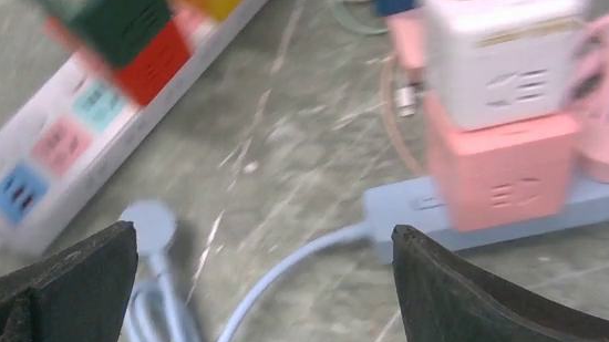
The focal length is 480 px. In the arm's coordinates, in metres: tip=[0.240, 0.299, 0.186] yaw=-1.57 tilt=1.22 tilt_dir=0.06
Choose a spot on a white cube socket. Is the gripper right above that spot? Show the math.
White cube socket: pixel (502, 12)
Going straight down, the gripper lands at: (317, 292)
Offset right in the image ≈ 0.094 m
Offset up in the image ≈ 0.099 m
Image right, in the arm's axes = (cos(yaw), sin(yaw)) = (cos(-1.57), sin(-1.57)) = (0.001, -1.000)
Image up, in the arm's axes = (-sin(yaw), cos(yaw)) = (1.000, 0.001)
Move = offset right × image right + offset up × image up = 0.094 × (0.001, -1.000) + 0.099 × (1.000, 0.001) = (0.099, -0.094) m
Goal = tip + move = (0.240, 0.299) + (0.099, -0.094) = (0.339, 0.205) m
Distance to move = √(0.099² + (-0.094)²) = 0.137 m
Lined up (within 0.02 m)? 0.137 ≥ 0.02, so no
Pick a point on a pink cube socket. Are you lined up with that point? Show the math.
Pink cube socket: pixel (502, 165)
Going straight down, the gripper lands at: (317, 292)
Offset right in the image ≈ 0.100 m
Offset up in the image ≈ 0.050 m
Image right, in the arm's axes = (cos(yaw), sin(yaw)) = (cos(-1.57), sin(-1.57)) = (0.001, -1.000)
Image up, in the arm's axes = (-sin(yaw), cos(yaw)) = (1.000, 0.001)
Move = offset right × image right + offset up × image up = 0.100 × (0.001, -1.000) + 0.050 × (1.000, 0.001) = (0.050, -0.100) m
Goal = tip + move = (0.240, 0.299) + (0.050, -0.100) = (0.290, 0.199) m
Distance to move = √(0.050² + (-0.100)²) = 0.112 m
Lined up (within 0.02 m)? 0.112 ≥ 0.02, so no
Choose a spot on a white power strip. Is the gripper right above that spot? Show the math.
White power strip: pixel (26, 184)
Going straight down, the gripper lands at: (317, 292)
Offset right in the image ≈ -0.195 m
Offset up in the image ≈ 0.072 m
Image right, in the arm's axes = (cos(yaw), sin(yaw)) = (cos(-1.57), sin(-1.57)) = (0.001, -1.000)
Image up, in the arm's axes = (-sin(yaw), cos(yaw)) = (1.000, 0.001)
Move = offset right × image right + offset up × image up = -0.195 × (0.001, -1.000) + 0.072 × (1.000, 0.001) = (0.072, 0.195) m
Goal = tip + move = (0.240, 0.299) + (0.072, 0.195) = (0.312, 0.494) m
Distance to move = √(0.072² + 0.195²) = 0.208 m
Lined up (within 0.02 m)? 0.208 ≥ 0.02, so no
